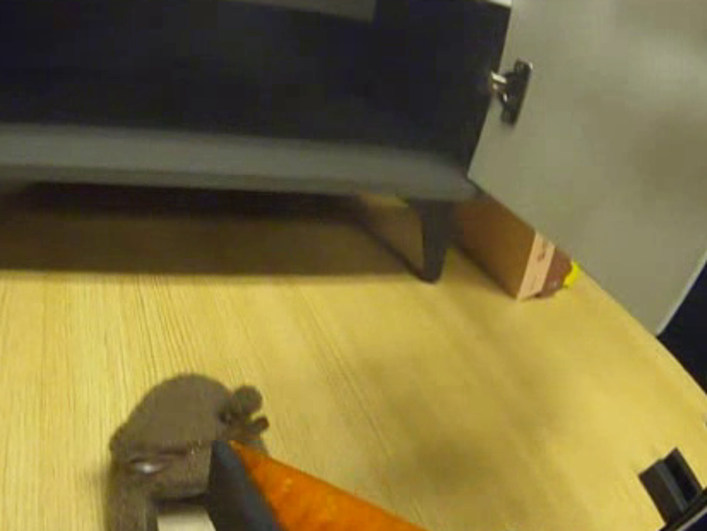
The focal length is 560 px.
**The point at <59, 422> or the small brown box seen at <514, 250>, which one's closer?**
The point at <59, 422>.

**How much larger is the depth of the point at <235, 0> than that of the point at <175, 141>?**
7.0 inches.

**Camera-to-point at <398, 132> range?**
22.8 inches.

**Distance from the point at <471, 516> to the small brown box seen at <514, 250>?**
13.0 inches.

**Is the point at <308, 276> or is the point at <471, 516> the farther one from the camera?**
The point at <308, 276>.

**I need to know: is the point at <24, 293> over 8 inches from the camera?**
Yes.

